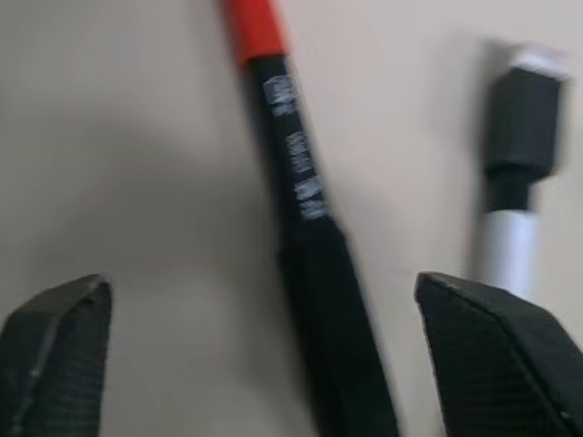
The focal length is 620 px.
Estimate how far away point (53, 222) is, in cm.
11.6
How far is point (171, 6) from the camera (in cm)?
13.3
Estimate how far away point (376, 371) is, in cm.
11.2
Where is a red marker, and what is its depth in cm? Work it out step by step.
Pixel: (312, 256)
Endpoints: (281, 279), (352, 261)
Size in pixels = sqrt((352 - 281)^2 + (279 - 261)^2) = 73 px
Actual size ≈ 1.4 cm
Distance from the camera = focal length * actual size / size in pixels = 620 * 1.4 / 73 = 11.9 cm
